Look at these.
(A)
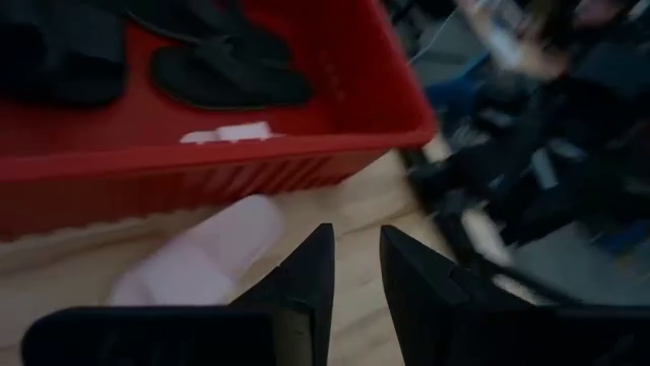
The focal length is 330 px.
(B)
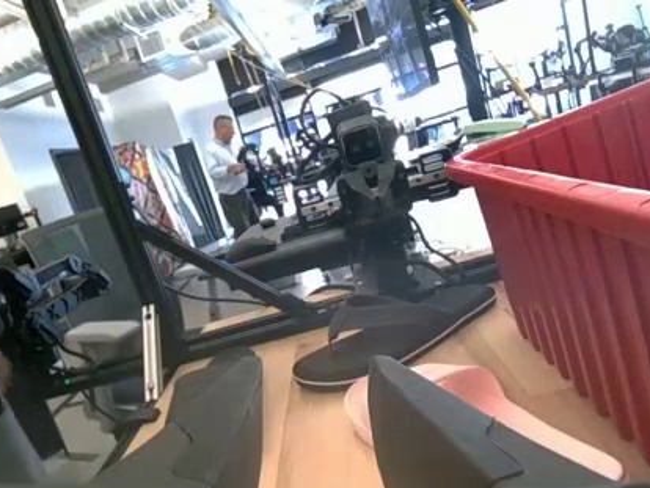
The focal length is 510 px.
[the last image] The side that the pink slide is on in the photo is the right.
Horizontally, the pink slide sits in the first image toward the left.
